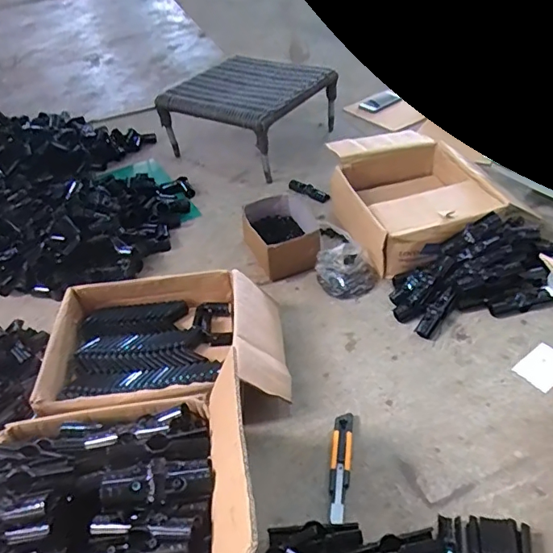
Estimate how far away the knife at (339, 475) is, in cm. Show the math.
Edge pixels: (343, 414), (336, 524)
Actual size across the line of sight ≈ 17.6 cm
Size in the image = √((343 - 336)² + (524 - 414)²) = 110 px
Focal length ≈ 500 px
Depth = focal length × actual size / size in the image = 500 × 17.6 / 110 = 80.0 cm
